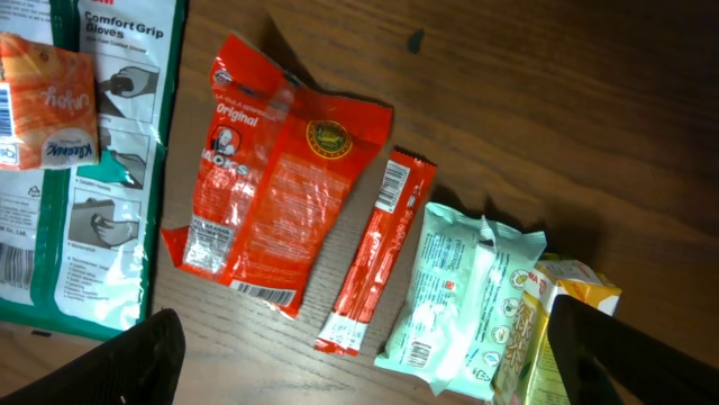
In the left-right direction, how far is the pale green packet located at (x=461, y=297) from the fingers (centimetres)?

6.6 cm right

how far ahead along the gripper direction is the pale green packet located at (x=461, y=297)
I need it in centimetres.

around 11.5 cm

Hey, is the red snack packet located at (x=275, y=191) within 30 cm of your fingertips right now? Yes or no?

yes

